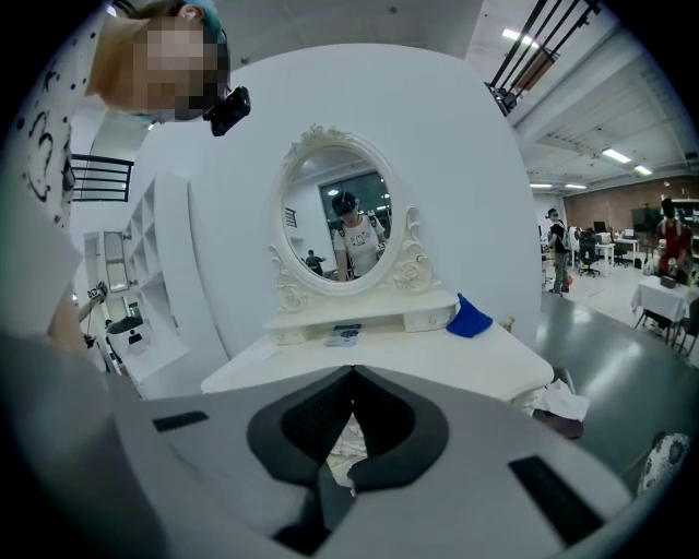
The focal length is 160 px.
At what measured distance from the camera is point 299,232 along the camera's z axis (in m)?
0.672

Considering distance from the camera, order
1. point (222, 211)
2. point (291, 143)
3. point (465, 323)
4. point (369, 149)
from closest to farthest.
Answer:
point (465, 323), point (369, 149), point (291, 143), point (222, 211)

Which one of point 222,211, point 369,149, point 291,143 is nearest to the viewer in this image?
point 369,149

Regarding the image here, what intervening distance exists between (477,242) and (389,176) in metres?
0.418

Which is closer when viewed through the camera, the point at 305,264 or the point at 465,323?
the point at 465,323

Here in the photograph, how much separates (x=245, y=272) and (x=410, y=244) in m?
0.794

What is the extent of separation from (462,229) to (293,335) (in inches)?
30.06

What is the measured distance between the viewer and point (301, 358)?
0.505m

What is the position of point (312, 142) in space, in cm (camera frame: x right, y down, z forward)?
(-15.7, -56.5, 54.3)

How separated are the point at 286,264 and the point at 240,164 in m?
0.628

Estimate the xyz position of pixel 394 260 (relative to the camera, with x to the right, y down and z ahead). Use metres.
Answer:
(0.158, -0.079, 0.592)

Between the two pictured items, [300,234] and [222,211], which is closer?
[300,234]

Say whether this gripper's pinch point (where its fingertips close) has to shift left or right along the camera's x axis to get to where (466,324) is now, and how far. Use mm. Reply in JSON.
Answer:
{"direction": "right", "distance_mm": 342}

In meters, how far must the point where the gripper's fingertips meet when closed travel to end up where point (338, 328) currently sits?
0.587

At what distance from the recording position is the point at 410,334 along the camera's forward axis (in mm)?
515

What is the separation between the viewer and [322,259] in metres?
0.675

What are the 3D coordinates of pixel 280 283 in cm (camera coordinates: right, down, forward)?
(-32.1, 0.7, 70.7)

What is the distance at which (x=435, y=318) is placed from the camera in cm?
48.4

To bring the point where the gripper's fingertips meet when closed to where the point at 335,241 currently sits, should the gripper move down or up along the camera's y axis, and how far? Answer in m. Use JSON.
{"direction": "up", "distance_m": 0.215}

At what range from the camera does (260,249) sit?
0.724 metres

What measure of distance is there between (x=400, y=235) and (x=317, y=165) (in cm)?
45.1

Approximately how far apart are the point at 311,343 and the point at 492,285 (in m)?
0.750

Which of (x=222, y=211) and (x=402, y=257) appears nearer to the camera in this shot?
(x=402, y=257)

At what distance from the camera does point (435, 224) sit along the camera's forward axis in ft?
1.811

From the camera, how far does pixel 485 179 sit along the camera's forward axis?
1.588 feet

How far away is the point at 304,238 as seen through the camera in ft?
2.210

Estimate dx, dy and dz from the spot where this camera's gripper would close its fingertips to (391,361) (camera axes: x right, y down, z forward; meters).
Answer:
(0.113, 0.160, 0.301)
